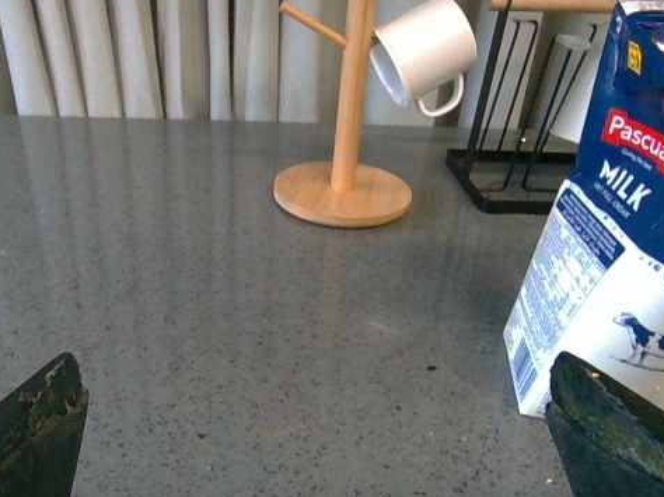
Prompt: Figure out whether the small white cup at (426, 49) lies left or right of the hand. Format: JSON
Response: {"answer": "right"}

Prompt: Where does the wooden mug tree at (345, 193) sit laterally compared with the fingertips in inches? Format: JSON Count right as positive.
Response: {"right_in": 2.9}

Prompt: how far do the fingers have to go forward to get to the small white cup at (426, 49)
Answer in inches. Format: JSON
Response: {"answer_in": 15.0}

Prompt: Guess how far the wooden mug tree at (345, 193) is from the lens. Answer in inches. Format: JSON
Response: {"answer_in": 20.3}

